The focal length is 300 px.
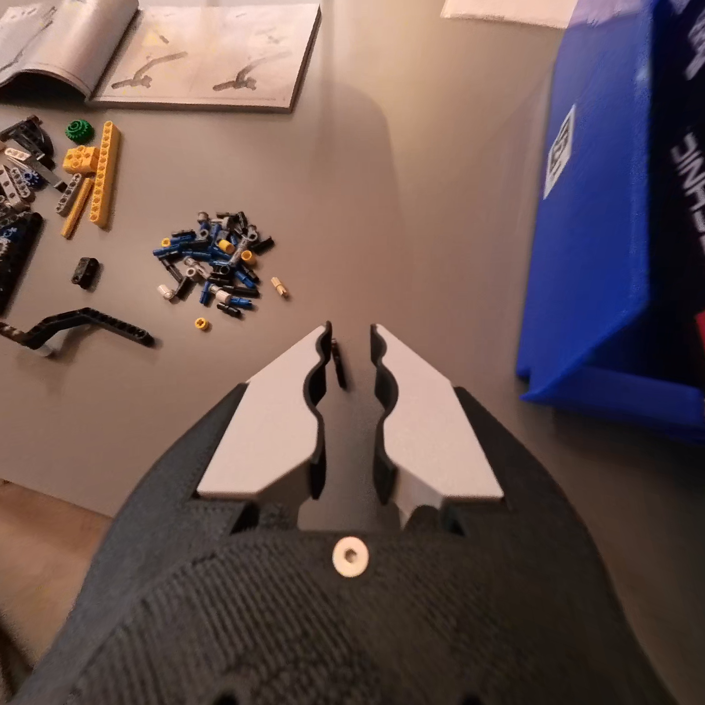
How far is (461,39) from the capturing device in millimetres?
248

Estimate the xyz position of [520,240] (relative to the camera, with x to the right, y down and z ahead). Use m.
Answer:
(0.111, -0.074, 0.195)

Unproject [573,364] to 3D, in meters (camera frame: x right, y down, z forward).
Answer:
(0.075, 0.004, 0.101)

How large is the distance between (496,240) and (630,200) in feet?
0.39

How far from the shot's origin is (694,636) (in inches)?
5.28

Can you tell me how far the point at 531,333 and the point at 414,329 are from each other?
0.209 feet

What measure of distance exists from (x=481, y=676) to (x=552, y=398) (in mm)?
113

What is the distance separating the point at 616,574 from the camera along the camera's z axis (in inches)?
5.63

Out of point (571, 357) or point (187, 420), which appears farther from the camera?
point (187, 420)

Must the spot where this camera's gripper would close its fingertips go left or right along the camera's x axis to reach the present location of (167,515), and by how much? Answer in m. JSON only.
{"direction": "left", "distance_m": 0.037}

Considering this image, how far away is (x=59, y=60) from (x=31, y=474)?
335mm

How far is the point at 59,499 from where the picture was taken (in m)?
0.18

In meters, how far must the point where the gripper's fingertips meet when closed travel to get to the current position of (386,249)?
0.08

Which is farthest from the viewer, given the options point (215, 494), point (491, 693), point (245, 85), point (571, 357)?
point (245, 85)

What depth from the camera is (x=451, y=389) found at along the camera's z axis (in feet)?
0.30

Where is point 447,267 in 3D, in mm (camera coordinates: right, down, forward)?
(62, -56, 195)

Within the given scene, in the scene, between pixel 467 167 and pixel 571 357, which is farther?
pixel 467 167

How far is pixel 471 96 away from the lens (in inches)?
9.11

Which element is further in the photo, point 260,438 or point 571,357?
point 571,357

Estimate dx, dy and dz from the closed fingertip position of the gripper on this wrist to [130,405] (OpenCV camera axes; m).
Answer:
(-0.144, 0.049, 0.039)

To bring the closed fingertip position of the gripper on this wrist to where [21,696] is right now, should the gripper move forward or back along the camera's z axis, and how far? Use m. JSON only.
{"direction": "back", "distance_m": 0.113}

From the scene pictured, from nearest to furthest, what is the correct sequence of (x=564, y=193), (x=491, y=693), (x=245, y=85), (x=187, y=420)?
1. (x=491, y=693)
2. (x=564, y=193)
3. (x=187, y=420)
4. (x=245, y=85)

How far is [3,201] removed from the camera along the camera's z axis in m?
0.24

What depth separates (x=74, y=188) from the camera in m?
0.24

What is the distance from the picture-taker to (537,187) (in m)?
0.20

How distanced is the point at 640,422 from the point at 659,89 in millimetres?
193

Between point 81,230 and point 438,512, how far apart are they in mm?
318
